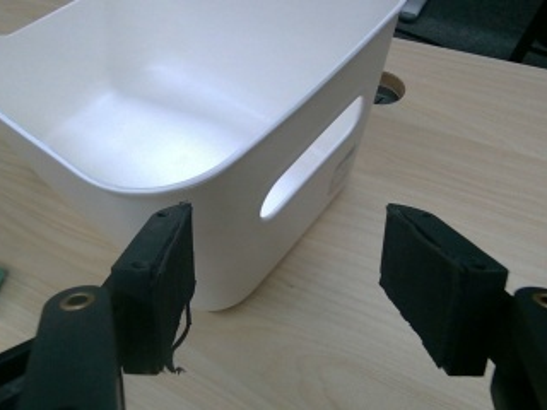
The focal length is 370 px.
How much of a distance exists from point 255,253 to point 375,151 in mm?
164

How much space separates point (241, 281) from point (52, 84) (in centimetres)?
23.7

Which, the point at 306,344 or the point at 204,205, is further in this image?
the point at 306,344

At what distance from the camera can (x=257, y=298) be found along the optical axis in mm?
243

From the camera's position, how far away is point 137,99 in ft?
1.108

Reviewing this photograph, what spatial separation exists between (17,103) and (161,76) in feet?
0.397

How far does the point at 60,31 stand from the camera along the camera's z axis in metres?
0.282

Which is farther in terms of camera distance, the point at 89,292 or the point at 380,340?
the point at 380,340

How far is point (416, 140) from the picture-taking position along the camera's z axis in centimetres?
31.8

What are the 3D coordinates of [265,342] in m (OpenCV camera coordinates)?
(-0.005, 0.085, 0.228)

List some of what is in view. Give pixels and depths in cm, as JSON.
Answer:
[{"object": "bin", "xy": [236, 248], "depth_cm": 17.5}]

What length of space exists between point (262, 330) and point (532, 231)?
0.203 m

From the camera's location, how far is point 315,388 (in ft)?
0.702

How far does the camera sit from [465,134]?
0.322m

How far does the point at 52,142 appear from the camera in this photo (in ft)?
1.016

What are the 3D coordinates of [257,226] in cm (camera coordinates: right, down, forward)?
(-0.8, 1.0, 17.8)

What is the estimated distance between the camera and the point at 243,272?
20.1 centimetres

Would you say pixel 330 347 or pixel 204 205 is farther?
pixel 330 347
